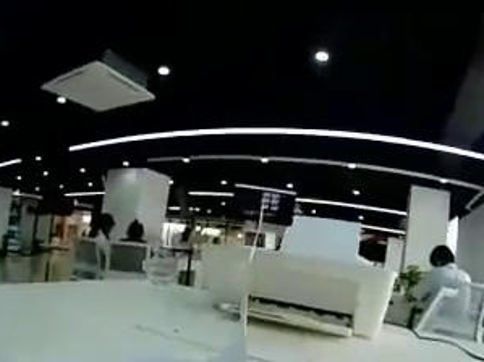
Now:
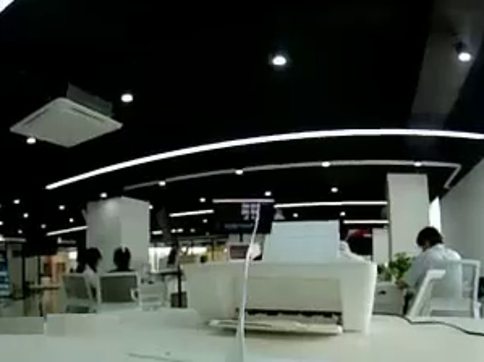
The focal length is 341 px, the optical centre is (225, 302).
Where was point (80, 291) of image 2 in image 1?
[89, 256]
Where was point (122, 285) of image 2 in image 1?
[132, 255]
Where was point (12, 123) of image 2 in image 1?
[44, 80]
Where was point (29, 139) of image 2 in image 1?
[60, 99]
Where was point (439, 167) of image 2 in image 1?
[464, 187]
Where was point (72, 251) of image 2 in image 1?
[86, 215]
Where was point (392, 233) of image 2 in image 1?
[407, 245]
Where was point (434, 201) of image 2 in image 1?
[453, 220]
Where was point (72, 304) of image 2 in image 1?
[79, 268]
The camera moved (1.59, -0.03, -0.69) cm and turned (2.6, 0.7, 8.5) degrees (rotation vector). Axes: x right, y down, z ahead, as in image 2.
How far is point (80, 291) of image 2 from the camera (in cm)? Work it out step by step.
Same point in image 1: (89, 256)
Lens distortion: too large to triangulate
Depth ≈ 348.3 cm
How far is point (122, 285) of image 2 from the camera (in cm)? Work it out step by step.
Same point in image 1: (132, 255)
Lens distortion: small
Without the rotation = (132, 255) rotated by (-2.6, -0.7, -8.5) degrees = (123, 285)
Parallax in x = 123 − 122 = 1 px, too small to triangulate
Depth ≈ 308.9 cm
